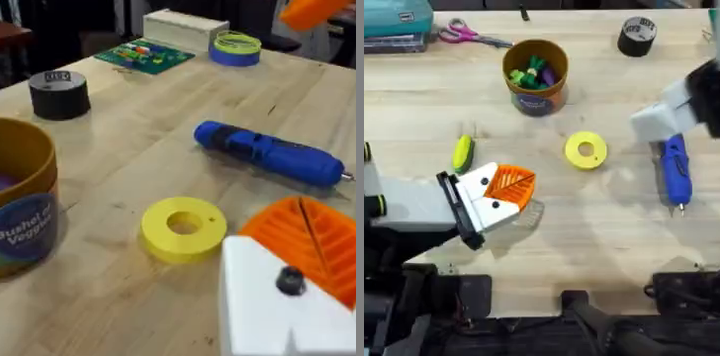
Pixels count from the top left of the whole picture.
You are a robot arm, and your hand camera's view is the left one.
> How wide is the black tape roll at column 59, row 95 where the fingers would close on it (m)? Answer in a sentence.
A gripper closing on the black tape roll at column 59, row 95 needs an opening of about 0.081 m.
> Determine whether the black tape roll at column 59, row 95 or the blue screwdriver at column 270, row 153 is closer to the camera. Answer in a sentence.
Of the blue screwdriver at column 270, row 153 and the black tape roll at column 59, row 95, the one nearer the lens is the blue screwdriver.
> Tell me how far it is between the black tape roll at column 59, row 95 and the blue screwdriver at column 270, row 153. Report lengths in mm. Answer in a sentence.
Between the black tape roll at column 59, row 95 and the blue screwdriver at column 270, row 153, the distance is 321 mm.
